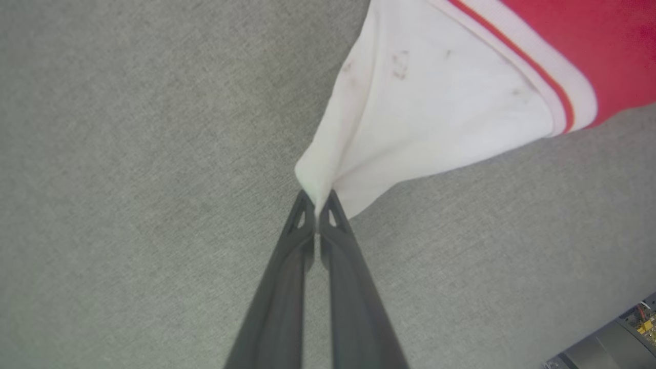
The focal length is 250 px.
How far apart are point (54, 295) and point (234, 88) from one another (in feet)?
0.637

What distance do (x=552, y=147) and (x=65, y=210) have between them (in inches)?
11.95

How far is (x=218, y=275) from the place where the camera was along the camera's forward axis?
0.512 feet

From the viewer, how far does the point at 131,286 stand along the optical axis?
0.158 m

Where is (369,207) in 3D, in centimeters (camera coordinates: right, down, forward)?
(2.5, 1.9, 14.8)

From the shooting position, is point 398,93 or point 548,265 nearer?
point 398,93

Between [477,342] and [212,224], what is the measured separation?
0.655ft

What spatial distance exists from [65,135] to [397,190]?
0.204 m

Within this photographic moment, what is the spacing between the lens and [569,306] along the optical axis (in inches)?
6.77

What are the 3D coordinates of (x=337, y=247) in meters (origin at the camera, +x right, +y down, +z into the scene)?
(0.003, 0.021, 0.075)

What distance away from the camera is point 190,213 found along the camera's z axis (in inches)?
5.89

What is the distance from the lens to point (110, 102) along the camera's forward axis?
14.2 centimetres

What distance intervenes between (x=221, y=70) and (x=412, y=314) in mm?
191

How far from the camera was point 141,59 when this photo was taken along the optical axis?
0.138m

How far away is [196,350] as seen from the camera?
16.7 cm

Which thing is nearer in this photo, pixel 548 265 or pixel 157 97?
pixel 157 97

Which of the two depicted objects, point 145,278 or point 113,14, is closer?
point 113,14

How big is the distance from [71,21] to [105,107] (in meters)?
0.056

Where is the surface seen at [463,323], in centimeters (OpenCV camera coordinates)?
(9.3, 10.2, 16.8)

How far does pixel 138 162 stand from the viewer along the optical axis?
14.6 cm

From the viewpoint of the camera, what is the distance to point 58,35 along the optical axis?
0.455 feet
